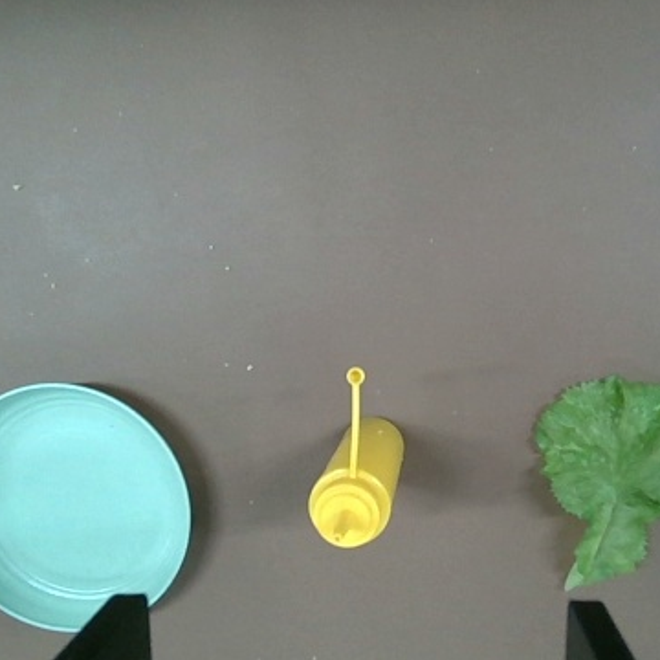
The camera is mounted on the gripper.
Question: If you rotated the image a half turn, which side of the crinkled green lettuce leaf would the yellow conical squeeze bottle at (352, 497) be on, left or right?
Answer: right

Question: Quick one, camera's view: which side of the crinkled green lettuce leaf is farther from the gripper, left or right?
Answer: right

